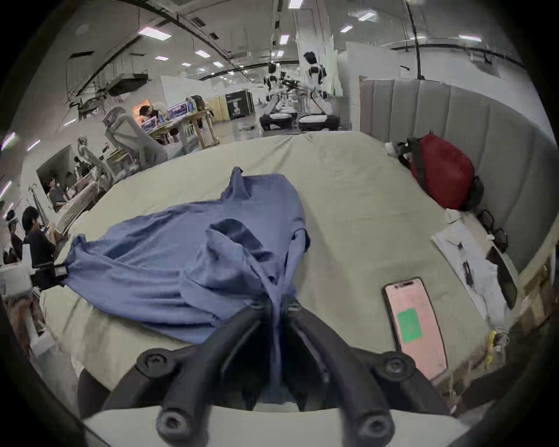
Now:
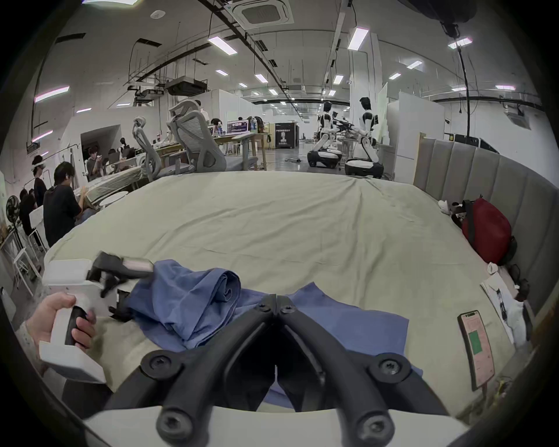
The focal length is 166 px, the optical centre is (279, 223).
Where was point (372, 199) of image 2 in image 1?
[297, 154]
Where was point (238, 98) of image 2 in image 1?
[182, 79]
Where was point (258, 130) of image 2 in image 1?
[198, 108]
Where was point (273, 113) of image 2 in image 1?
[224, 84]
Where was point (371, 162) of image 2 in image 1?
[325, 115]
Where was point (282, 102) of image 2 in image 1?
[230, 72]
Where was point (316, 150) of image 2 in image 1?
[268, 113]
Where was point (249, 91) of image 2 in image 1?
[193, 69]
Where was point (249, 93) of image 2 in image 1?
[194, 70]
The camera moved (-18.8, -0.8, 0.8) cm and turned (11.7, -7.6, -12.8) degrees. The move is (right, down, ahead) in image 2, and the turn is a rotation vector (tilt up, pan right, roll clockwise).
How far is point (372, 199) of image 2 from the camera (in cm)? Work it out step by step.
In image 1: (297, 154)
Lens distortion: too large to triangulate
Depth ≈ 62.8 cm
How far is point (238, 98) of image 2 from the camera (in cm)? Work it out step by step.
In image 1: (182, 79)
Lens distortion: too large to triangulate
Depth ≈ 603.0 cm
